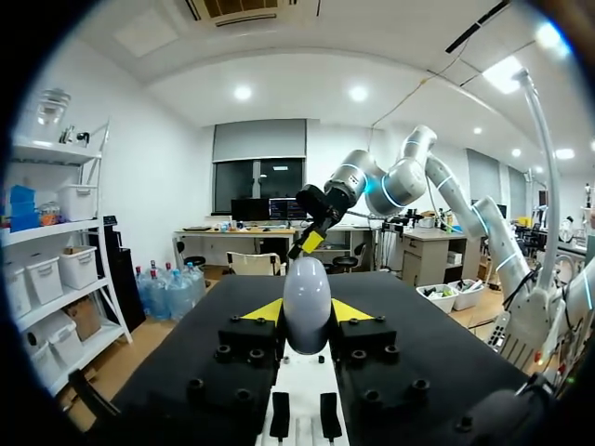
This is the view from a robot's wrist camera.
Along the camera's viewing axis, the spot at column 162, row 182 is 6.4 ft out.
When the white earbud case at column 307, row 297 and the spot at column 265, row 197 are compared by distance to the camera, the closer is the white earbud case at column 307, row 297.
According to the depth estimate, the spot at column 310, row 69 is 5.2 ft from the camera.
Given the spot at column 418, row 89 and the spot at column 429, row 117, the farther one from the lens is the spot at column 429, row 117.
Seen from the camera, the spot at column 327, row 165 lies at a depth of 9.9 ft.
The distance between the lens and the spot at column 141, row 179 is 5.1 ft.
